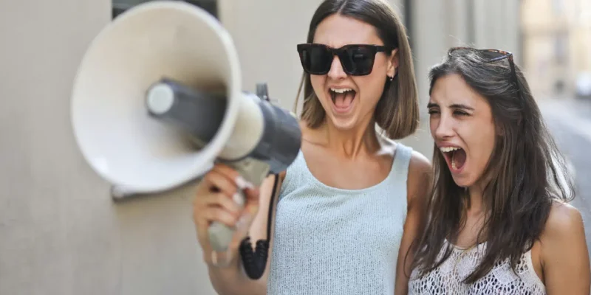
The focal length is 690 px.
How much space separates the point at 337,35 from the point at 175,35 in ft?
3.39

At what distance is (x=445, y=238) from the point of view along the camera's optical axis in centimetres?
240

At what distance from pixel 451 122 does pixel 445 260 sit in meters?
0.47

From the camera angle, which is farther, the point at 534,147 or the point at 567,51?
the point at 567,51

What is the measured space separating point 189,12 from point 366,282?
1.23m

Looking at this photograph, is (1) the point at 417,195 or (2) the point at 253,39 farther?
(2) the point at 253,39

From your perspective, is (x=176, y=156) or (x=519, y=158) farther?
(x=519, y=158)

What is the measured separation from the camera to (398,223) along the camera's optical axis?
2.32m

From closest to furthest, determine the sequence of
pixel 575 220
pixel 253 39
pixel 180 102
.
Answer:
pixel 180 102 → pixel 575 220 → pixel 253 39

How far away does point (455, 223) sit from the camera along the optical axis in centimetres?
247

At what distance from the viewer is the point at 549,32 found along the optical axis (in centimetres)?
5781

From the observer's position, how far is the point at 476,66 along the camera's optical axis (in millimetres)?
2447

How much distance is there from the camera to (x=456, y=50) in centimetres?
259

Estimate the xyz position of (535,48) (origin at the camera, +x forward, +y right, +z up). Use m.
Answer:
(58.28, 20.18, 8.34)

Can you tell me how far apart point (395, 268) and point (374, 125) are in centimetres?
58

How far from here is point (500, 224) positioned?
7.68 ft

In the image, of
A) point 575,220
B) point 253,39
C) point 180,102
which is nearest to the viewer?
point 180,102

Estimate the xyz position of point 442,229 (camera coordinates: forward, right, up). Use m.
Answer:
(2.43, 0.51, -0.29)

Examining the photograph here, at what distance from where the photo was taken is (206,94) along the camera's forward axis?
1427 mm

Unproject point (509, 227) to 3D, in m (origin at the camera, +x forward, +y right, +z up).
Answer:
(2.29, 0.71, -0.26)

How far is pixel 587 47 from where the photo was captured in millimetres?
56031

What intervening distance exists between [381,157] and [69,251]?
1.27 metres

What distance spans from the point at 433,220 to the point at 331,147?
0.44 metres
